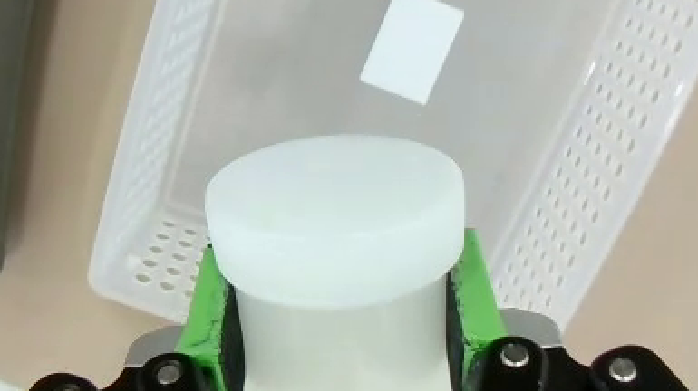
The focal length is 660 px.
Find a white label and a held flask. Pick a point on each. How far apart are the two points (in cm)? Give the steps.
White label: pixel (412, 42), depth ≈ 31.4 cm
Held flask: pixel (334, 207), depth ≈ 12.5 cm
Gap in the image plane ≈ 6.9 cm
Depth gap = 31.4 - 12.5 = 18.9 cm
Straight-line distance = √(gap in the image plane² + depth gap²) = √(6.9² + 18.9²) = 20.1 cm
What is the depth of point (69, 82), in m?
0.324
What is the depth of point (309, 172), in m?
0.138
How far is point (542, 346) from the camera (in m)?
0.110
